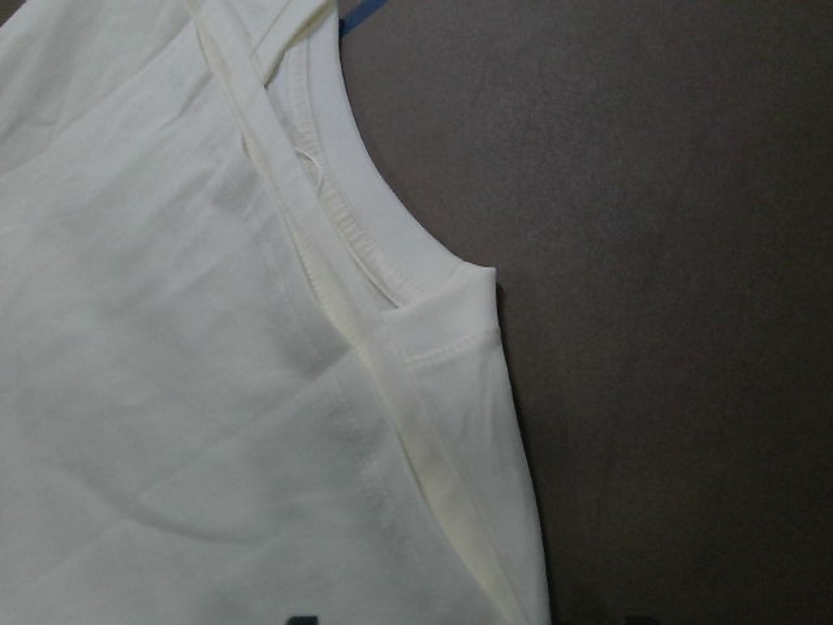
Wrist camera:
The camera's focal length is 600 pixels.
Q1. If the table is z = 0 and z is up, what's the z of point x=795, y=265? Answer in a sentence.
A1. Point x=795, y=265 is 0.0 cm above the table.

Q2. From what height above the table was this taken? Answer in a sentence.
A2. The camera is 19.2 cm above the table.

